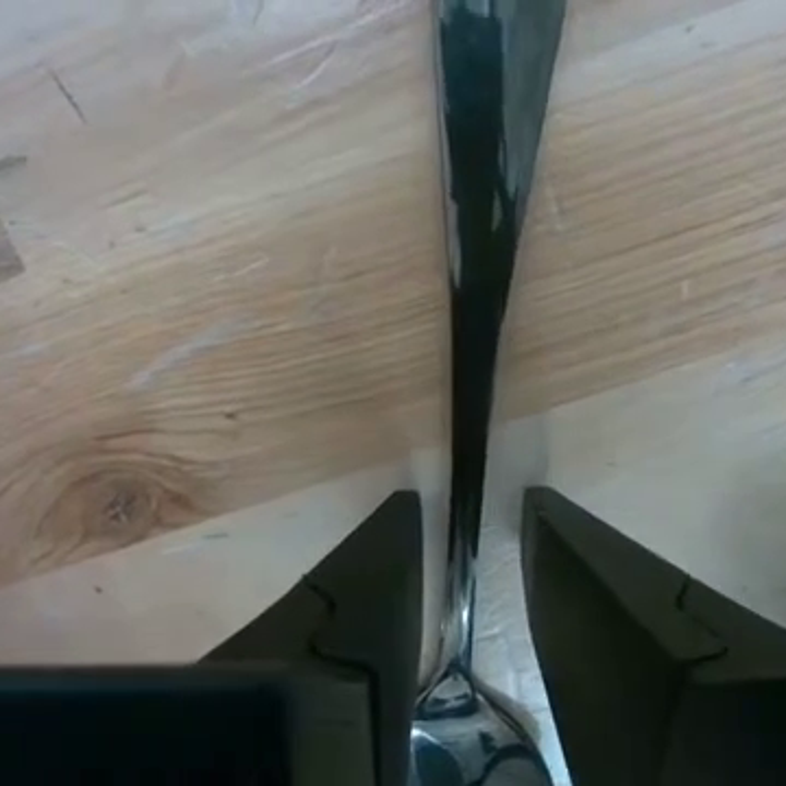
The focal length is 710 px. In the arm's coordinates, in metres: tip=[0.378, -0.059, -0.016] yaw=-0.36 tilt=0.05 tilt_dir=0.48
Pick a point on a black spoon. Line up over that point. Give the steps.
Black spoon: at (472, 241)
Spot straight below the gripper: (480, 522)
Gap right in the picture ≈ -0.002 m
Gap up in the picture ≈ 0.043 m
Picture right, in the arm's axes = (cos(yaw), sin(yaw)) = (cos(-0.36), sin(-0.36)) = (0.936, -0.352)
Picture up, in the arm's axes = (-sin(yaw), cos(yaw)) = (0.352, 0.936)
Move = gap right * picture right + gap up * picture up = -0.002 * (0.936, -0.352) + 0.043 * (0.352, 0.936) = (0.013, 0.041) m
Target = tip + move = (0.378, -0.059) + (0.013, 0.041) = (0.391, -0.018) m
Length of the move = sqrt(0.013^2 + 0.041^2) = 0.043 m
Lined up to begin with (within 0.02 m)? 0.043 >= 0.02, so no
